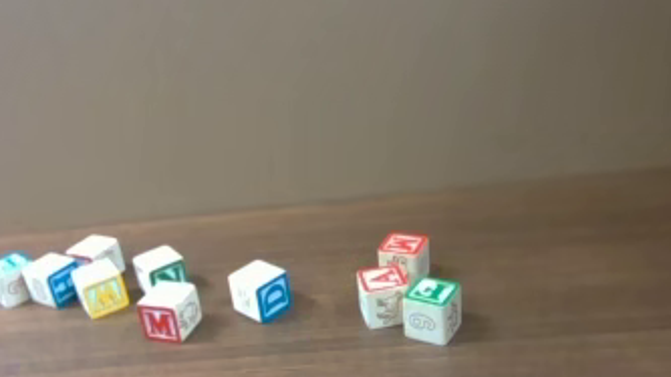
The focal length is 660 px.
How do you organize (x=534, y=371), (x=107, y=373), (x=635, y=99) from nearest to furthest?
(x=534, y=371), (x=107, y=373), (x=635, y=99)

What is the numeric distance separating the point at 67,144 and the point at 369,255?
307 millimetres

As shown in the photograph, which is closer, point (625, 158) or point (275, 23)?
point (275, 23)

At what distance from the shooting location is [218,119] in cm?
61.3

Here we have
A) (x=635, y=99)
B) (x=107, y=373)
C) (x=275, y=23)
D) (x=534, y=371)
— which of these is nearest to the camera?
(x=534, y=371)

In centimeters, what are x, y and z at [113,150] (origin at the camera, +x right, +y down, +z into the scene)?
(-21.0, -3.6, 62.0)

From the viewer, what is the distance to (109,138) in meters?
0.615

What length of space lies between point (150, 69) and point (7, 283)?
0.219 m

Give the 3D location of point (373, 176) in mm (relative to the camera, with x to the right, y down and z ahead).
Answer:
(37, -11, 640)

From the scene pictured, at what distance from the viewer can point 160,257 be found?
502mm

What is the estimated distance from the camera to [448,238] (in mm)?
550

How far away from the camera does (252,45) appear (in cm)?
58.7

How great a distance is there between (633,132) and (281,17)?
352 mm

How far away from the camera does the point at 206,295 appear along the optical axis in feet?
1.652

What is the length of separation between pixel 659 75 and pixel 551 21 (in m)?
0.120

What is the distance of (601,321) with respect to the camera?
42.2 cm

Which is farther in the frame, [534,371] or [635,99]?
[635,99]

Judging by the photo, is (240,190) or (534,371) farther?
(240,190)

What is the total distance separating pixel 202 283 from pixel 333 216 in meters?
0.146

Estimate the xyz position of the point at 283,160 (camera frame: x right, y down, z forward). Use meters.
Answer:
(-0.050, -0.026, 0.630)

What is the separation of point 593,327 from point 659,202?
8.20 inches

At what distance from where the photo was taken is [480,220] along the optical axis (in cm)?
57.2

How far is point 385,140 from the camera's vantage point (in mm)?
625
